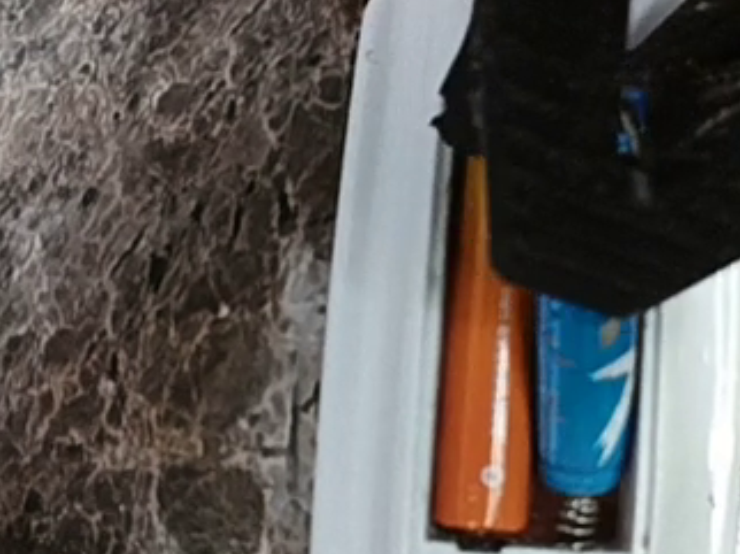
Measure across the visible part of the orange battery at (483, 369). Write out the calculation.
Physical size ~ 4.1 cm
Opposite edges: (483, 159), (483, 534)
Size in pixels = 534 - 159 = 375 px
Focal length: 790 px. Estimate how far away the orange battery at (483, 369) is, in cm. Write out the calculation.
Depth = focal length * physical size / size in pixels = 790 * 4.1 / 375 = 8.6 cm
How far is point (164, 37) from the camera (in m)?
0.109
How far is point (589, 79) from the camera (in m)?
0.051
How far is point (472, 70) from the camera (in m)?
0.085
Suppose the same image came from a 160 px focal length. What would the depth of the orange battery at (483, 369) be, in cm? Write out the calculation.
Depth = focal length * physical size / size in pixels = 160 * 4.1 / 375 = 1.7 cm
